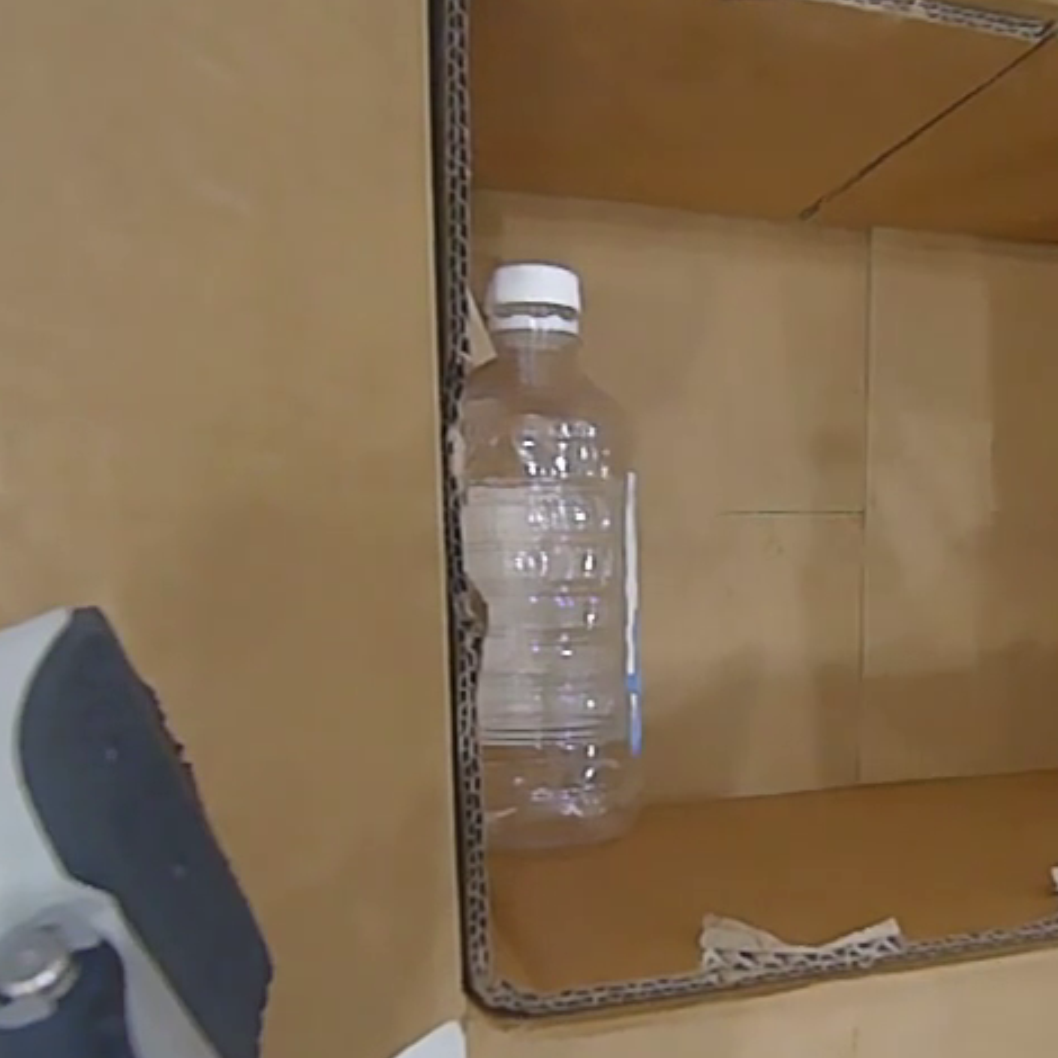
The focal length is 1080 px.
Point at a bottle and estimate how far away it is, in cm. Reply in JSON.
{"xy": [552, 476], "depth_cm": 33.3}
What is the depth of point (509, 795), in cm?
33.3
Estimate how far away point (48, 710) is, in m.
0.09
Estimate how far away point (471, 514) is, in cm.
32.9
